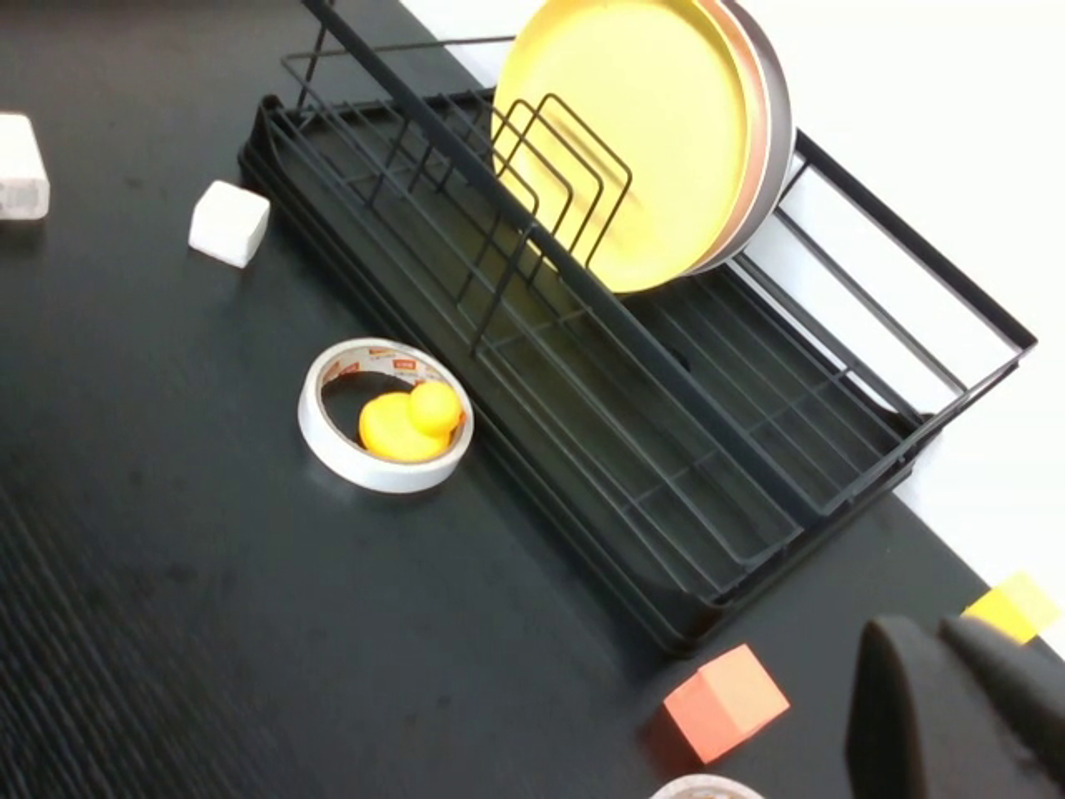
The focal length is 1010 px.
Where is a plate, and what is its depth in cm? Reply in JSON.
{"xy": [641, 117], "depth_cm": 66.3}
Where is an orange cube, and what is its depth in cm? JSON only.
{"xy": [724, 701], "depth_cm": 49.1}
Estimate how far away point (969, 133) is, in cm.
65.1
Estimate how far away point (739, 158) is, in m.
0.626
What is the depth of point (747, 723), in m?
0.488
